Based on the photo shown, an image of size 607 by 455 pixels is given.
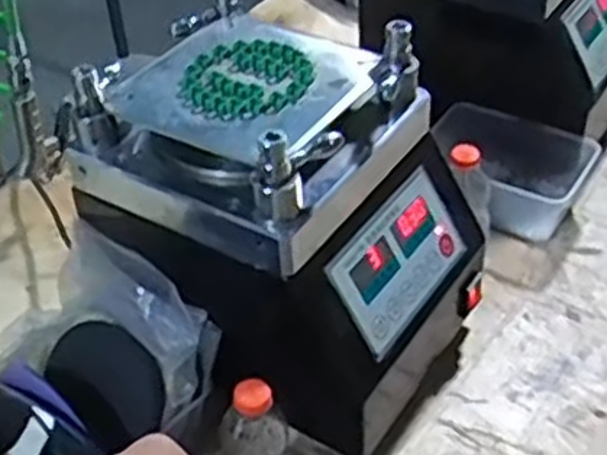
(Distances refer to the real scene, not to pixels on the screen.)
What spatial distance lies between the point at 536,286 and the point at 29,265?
0.527 metres

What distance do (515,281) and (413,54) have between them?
0.294 metres

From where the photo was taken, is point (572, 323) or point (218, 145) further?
point (572, 323)

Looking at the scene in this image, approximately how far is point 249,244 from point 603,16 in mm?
572

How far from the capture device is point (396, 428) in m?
0.766

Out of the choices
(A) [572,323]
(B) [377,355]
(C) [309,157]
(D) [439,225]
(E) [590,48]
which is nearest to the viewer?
(C) [309,157]

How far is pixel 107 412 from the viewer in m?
0.715

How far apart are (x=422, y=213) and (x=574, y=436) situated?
22.8cm

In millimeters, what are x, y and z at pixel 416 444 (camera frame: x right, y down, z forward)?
(95, 182, 756)

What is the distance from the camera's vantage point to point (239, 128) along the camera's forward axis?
64.8 cm

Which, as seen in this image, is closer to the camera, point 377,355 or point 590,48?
point 377,355

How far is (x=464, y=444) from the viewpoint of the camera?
758mm

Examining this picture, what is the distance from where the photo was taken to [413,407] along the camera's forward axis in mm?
780

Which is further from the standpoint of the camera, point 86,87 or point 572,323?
point 572,323

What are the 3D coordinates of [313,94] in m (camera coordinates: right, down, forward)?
(0.008, -0.101, 0.674)

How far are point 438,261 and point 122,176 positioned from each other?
10.62 inches

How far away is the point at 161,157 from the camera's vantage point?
2.223ft

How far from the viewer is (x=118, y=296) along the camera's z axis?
0.702 m

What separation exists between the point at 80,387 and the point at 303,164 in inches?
10.99

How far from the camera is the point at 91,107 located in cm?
67.7

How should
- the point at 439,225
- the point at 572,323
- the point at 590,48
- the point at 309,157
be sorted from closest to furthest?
the point at 309,157 → the point at 439,225 → the point at 572,323 → the point at 590,48

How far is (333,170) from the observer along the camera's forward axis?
2.177 ft

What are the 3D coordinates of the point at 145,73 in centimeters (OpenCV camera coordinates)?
(-12.7, -12.5, 71.3)
